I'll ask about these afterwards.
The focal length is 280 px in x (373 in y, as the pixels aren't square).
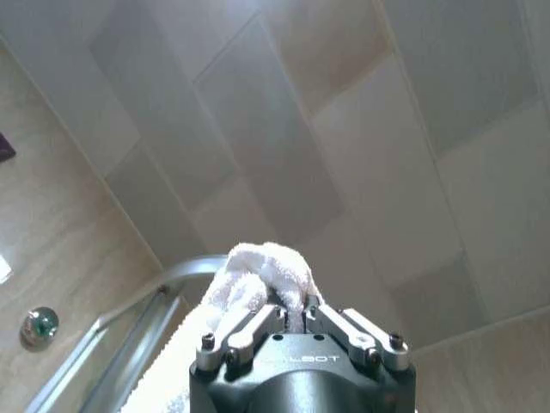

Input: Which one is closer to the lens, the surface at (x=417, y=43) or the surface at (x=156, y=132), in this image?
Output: the surface at (x=417, y=43)
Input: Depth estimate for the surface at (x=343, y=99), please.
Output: 0.833 m
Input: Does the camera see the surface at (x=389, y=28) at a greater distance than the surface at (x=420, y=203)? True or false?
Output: false
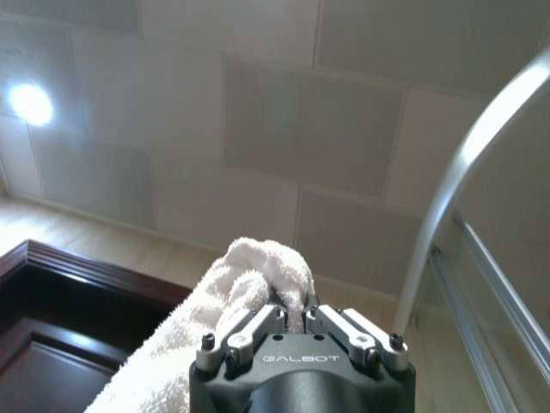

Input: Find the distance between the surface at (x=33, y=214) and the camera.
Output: 1.245 m
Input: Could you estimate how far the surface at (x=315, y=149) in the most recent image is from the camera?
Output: 0.921 m
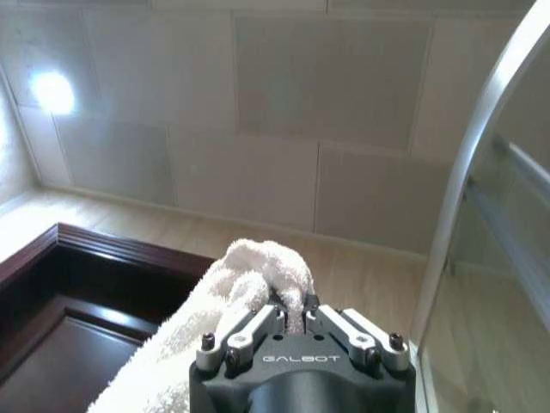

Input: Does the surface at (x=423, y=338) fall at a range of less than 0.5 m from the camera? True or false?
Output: false
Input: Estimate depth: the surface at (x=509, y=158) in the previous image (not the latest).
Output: 0.752 m
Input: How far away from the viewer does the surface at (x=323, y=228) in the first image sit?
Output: 0.999 m
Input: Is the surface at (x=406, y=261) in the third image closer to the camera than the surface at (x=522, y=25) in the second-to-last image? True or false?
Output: false
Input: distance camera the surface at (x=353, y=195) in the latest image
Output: 0.949 m
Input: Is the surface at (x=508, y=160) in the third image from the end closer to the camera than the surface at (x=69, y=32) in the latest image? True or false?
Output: true
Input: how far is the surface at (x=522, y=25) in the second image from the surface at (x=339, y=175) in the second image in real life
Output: 0.523 m
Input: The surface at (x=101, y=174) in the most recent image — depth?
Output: 1.271 m
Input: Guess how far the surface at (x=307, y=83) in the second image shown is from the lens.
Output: 0.858 m
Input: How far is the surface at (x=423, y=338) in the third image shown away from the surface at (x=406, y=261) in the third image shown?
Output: 0.365 m
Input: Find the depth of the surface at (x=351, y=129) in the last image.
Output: 0.869 m
